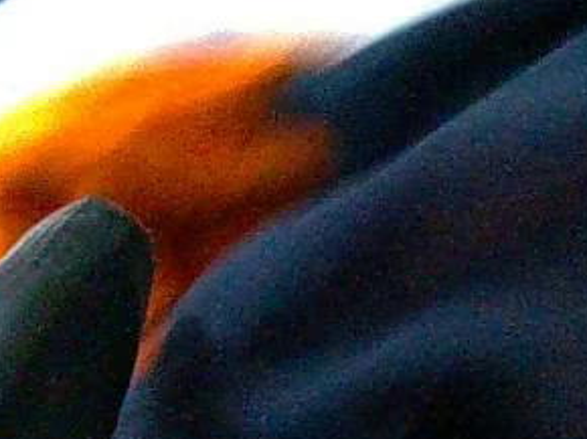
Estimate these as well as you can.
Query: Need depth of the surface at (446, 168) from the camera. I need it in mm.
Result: 114 mm
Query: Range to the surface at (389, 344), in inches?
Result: 4.0 in
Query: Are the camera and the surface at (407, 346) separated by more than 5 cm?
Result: Yes
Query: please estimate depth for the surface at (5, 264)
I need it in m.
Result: 0.083 m
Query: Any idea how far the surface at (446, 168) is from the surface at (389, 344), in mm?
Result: 27 mm
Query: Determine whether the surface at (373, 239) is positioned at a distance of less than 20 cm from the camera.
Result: Yes
